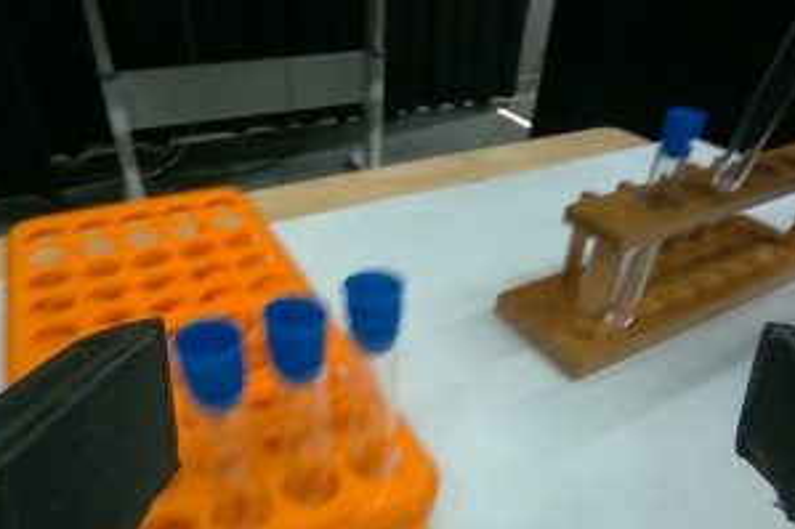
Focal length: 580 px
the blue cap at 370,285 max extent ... 2.2 centimeters
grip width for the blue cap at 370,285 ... 1.3 centimeters
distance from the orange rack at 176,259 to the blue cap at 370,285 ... 16.5 centimeters
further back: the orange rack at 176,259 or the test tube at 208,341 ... the orange rack
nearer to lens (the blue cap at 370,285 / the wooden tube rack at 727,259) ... the blue cap
